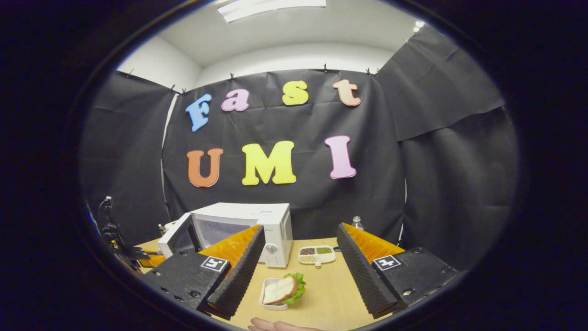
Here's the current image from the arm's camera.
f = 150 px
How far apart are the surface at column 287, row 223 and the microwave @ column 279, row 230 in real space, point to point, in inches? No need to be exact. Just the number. 6
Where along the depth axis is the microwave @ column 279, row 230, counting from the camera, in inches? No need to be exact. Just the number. 18
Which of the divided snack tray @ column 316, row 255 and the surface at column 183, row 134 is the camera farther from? surface at column 183, row 134
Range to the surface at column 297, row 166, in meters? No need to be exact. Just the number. 0.89
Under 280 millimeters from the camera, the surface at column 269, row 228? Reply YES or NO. NO.
